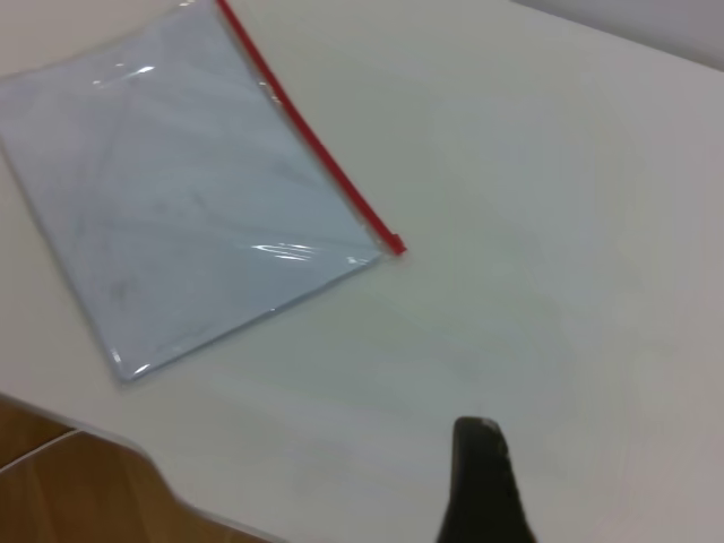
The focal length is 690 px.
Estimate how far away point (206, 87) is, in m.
0.615
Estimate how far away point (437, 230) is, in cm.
56.7
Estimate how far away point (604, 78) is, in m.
0.687
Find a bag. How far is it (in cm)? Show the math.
Position in the image: (182, 182)
Endpoints: (47, 239), (301, 119)
Size in pixels = √((301 − 47)² + (239 − 119)²) = 281 px
Real size ≈ 23.0 cm
Distance = focal length × real size ÷ size in pixels = 690 × 23.0 ÷ 281 = 56.5 cm
